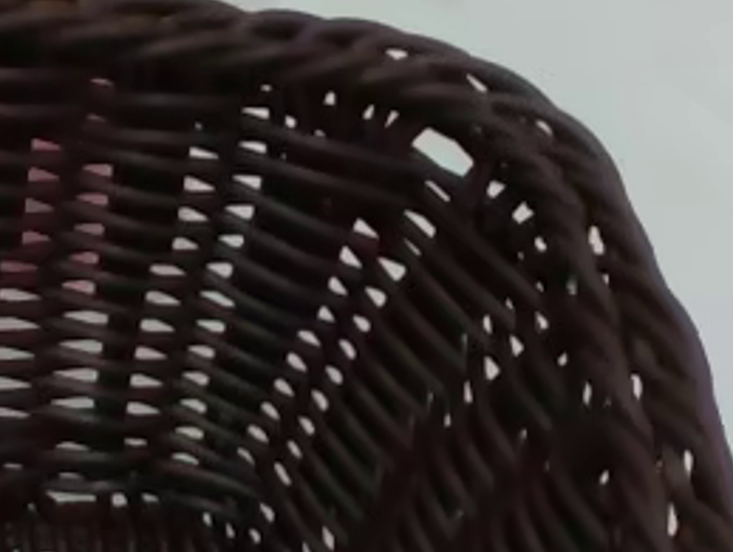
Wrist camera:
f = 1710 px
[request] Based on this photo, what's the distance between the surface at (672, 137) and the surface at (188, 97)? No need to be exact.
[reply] 11 inches
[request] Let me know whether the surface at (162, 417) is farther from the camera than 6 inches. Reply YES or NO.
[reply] YES
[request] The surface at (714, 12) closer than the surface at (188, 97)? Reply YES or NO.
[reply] NO
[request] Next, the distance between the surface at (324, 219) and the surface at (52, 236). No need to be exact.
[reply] 2 inches
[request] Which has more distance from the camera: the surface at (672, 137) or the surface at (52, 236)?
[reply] The surface at (672, 137)
